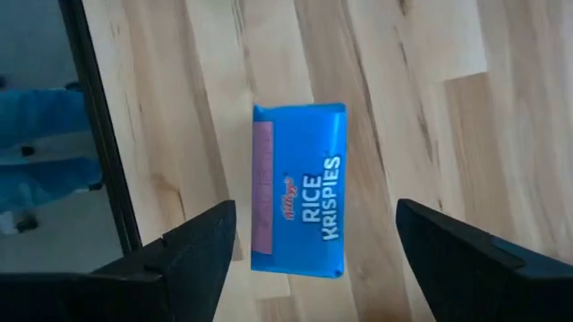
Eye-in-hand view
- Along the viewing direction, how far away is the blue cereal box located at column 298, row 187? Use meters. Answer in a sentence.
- The range from the camera to the blue cereal box located at column 298, row 187 is 0.115 meters.
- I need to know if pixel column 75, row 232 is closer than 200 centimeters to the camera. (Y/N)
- Y
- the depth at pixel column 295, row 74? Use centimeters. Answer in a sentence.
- Looking through the camera, pixel column 295, row 74 is about 23.8 centimeters away.
